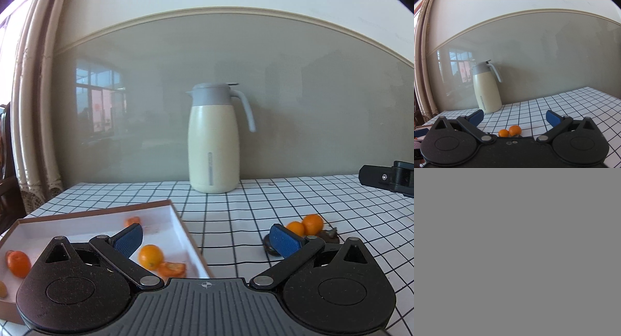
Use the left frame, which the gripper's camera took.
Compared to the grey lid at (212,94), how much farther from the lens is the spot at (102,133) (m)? Along the optical axis, the spot at (102,133) lies beyond the grey lid at (212,94) by 0.146 m.
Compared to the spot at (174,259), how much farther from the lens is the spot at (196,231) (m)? Along the optical axis, the spot at (196,231) lies beyond the spot at (174,259) by 0.074 m.
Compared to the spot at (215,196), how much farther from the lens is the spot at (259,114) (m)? Along the optical axis, the spot at (259,114) lies beyond the spot at (215,196) by 0.073 m.
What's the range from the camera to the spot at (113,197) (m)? Judging by eye, the spot at (113,197) is 0.473 m from the camera.
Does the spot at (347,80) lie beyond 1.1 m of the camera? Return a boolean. False
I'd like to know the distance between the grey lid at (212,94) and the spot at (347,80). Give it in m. Measured point to point, the grey lid at (212,94) and the spot at (347,80) are 0.504 m apart.
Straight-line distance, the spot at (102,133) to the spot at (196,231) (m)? Taking depth into account, the spot at (102,133) and the spot at (196,231) are 0.476 m apart.
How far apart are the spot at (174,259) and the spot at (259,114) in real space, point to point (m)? The spot at (259,114) lies at a distance from the spot at (174,259) of about 0.460 m.
